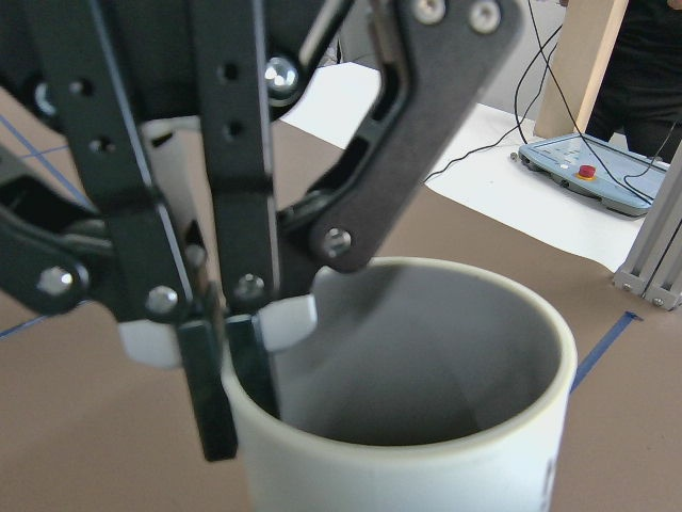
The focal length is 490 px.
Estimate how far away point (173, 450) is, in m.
0.379
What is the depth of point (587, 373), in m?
0.462
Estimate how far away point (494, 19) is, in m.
0.091
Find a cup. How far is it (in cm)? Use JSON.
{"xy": [424, 392], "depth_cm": 16.5}
